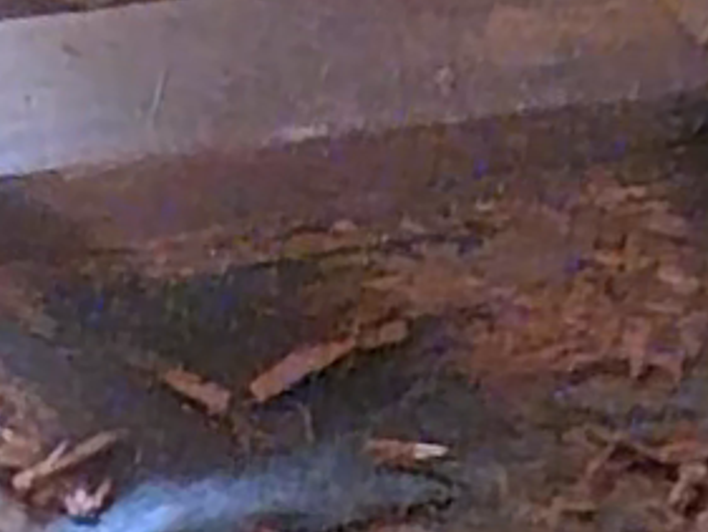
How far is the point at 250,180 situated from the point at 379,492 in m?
0.16

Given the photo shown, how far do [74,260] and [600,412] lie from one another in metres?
0.26

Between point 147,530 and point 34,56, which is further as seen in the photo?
point 34,56

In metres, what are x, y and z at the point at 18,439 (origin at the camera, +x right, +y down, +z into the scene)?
(-0.154, 0.080, 0.699)

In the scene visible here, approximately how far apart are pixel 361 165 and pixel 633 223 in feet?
0.44

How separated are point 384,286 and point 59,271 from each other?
6.23 inches

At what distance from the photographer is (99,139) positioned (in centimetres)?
72.6

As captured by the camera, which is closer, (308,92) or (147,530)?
(147,530)

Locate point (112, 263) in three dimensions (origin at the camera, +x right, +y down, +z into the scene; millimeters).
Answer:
(-117, -1, 741)

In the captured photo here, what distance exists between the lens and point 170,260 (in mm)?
749

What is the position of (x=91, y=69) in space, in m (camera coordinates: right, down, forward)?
(-0.130, -0.098, 0.757)

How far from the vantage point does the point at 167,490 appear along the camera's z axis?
689 mm

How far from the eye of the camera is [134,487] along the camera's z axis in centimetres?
68.8

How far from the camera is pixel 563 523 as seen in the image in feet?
2.24

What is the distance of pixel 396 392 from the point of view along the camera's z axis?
2.366 ft

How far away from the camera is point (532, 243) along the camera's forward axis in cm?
77.2

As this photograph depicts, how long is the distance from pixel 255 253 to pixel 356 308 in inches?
2.20

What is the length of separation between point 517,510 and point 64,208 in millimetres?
251

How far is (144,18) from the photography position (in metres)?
0.78

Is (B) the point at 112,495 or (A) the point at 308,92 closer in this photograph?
(B) the point at 112,495

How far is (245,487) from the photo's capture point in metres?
0.69
